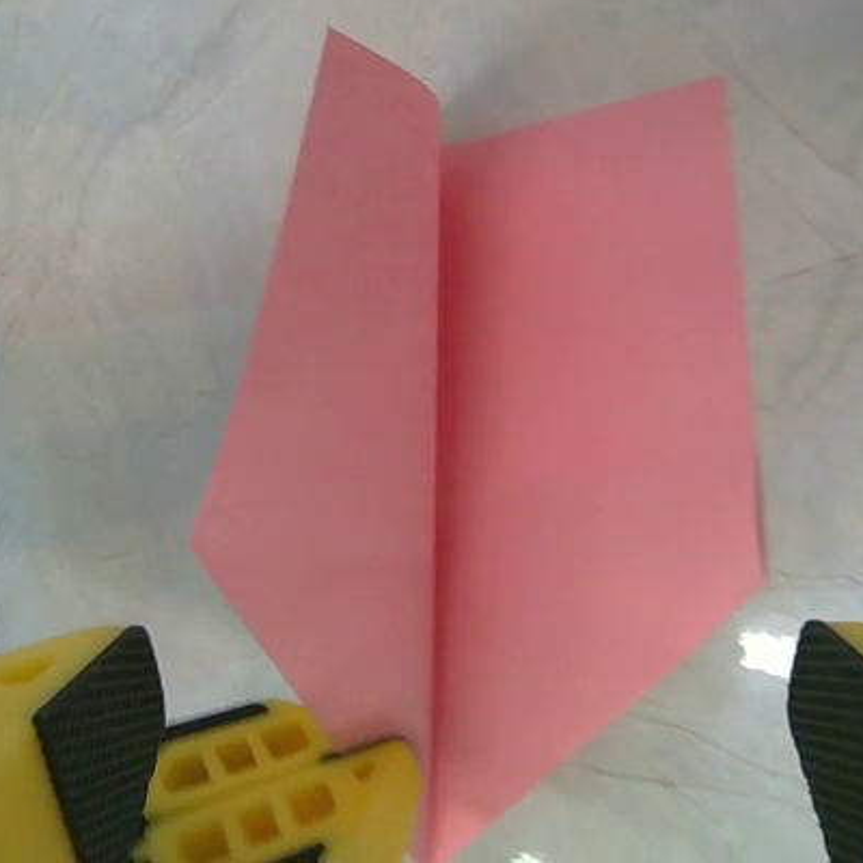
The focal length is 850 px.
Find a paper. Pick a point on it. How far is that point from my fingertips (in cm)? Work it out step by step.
Where the fingertips would meet: at (473, 668), depth: about 9.3 cm
Paper: at (553, 458), depth: about 20.0 cm
Forward = object depth - fingertip depth = 20.0 - 9.3 = 10.7 cm
Right of the fingertips: about 2.0 cm
Down from the fingertips: about -0.9 cm
Total distance = sqrt(forward^2 + right^2 + down^2) = sqrt(10.7^2 + 2.0^2 + (-0.9)^2) = 10.9 cm
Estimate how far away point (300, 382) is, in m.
0.166
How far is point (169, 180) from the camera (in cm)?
31.3
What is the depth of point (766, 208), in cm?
16.1
